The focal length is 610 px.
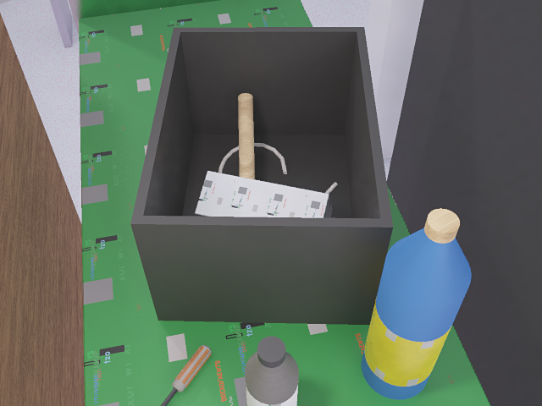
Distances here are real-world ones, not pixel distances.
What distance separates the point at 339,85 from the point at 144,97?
399 mm

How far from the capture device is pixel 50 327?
4.333 ft

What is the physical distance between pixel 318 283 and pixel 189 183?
34.8 centimetres

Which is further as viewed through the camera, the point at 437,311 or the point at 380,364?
the point at 380,364

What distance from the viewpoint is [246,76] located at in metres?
1.011

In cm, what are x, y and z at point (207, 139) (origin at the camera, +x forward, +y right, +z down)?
(110.2, -11.7, -11.5)

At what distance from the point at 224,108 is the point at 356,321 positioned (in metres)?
0.443

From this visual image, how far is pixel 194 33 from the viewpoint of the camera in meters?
0.949

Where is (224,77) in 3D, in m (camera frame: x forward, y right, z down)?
(1.013, -0.077, -0.210)

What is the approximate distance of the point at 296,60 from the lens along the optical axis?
986 millimetres

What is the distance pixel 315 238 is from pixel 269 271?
8.9 centimetres

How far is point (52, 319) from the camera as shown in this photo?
4.420 ft

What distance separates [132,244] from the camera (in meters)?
0.951

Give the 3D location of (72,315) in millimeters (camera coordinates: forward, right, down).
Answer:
(1561, -516, 291)

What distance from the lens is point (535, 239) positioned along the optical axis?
1.246 meters

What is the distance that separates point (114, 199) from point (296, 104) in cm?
35.1

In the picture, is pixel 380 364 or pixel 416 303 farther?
pixel 380 364

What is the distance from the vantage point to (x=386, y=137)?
7.294 ft

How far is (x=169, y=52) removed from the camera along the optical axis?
2.993ft

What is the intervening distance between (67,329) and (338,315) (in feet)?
2.905
